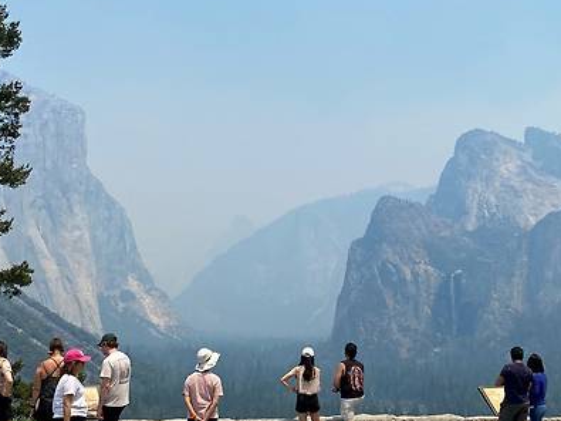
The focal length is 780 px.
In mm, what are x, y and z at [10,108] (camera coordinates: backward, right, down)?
(-25658, -8507, -3240)

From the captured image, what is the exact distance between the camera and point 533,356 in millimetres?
11913

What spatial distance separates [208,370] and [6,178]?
15.7m

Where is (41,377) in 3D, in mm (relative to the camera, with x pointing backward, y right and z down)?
(-11059, -3203, 2248)

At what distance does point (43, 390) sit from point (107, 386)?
1021 mm

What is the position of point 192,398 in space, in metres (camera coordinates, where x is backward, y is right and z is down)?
(-10.70, -1.15, 2.50)

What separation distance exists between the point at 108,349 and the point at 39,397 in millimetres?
1142

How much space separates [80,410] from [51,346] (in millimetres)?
1009

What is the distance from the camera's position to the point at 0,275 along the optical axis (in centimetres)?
2454

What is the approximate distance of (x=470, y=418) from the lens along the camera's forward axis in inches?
502

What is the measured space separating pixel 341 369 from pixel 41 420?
4227mm

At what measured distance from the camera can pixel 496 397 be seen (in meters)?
12.8

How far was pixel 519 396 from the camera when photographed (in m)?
11.8

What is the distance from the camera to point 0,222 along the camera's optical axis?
25.0 m

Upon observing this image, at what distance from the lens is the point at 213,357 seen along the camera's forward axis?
10.9 meters

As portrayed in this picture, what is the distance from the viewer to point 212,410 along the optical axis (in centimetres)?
1080

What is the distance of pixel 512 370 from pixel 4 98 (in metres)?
19.1

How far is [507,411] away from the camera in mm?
11978
